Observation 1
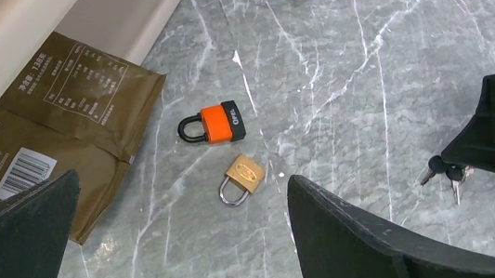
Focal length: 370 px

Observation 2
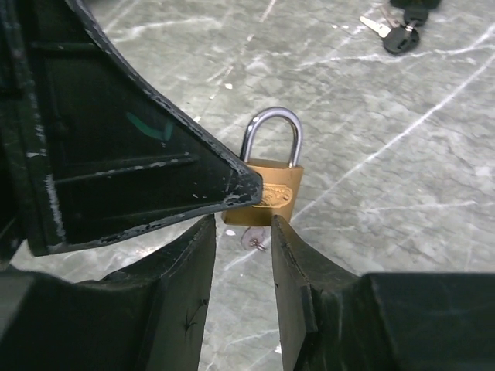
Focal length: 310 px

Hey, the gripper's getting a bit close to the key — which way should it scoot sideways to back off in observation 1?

left

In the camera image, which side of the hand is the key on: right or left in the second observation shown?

right

